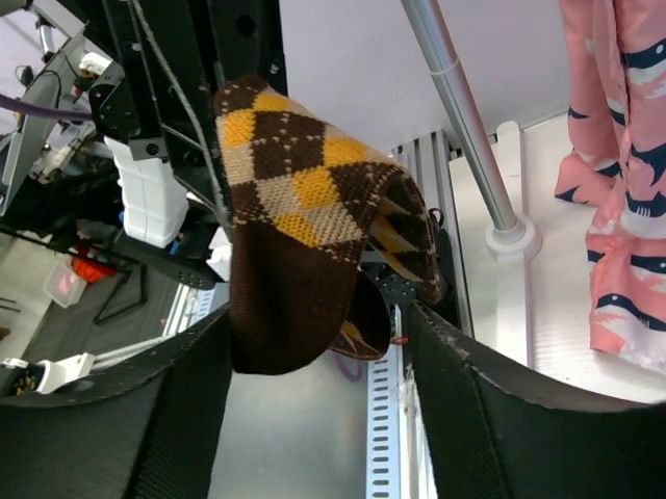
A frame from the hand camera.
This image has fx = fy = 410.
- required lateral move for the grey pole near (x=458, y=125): right
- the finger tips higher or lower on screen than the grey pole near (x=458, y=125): lower
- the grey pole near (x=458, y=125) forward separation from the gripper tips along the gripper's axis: 22.1 cm
